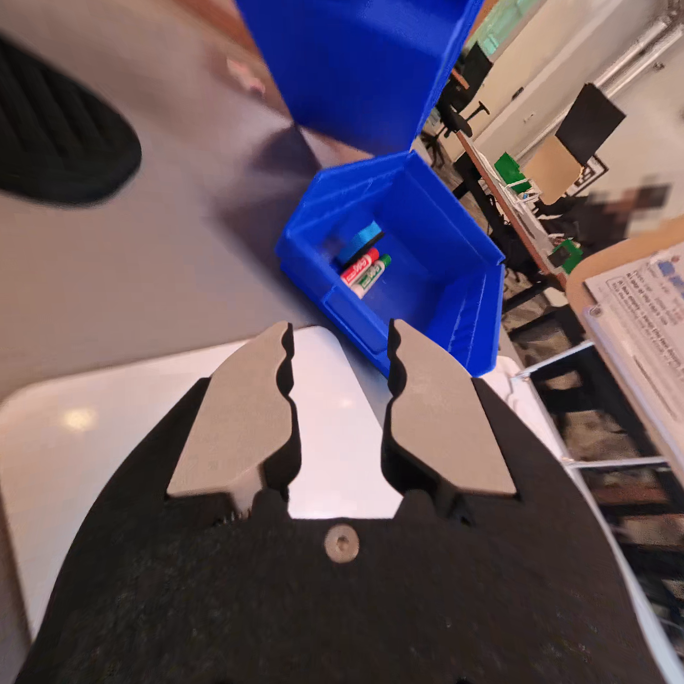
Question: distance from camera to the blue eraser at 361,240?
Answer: The distance between the camera and the blue eraser at 361,240 comes out to 32.4 centimeters.

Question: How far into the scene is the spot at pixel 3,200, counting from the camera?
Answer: The distance between the camera and the spot at pixel 3,200 comes out to 18.1 centimeters.

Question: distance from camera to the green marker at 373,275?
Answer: From where the picture was taken, the green marker at 373,275 is about 35.2 centimeters away.

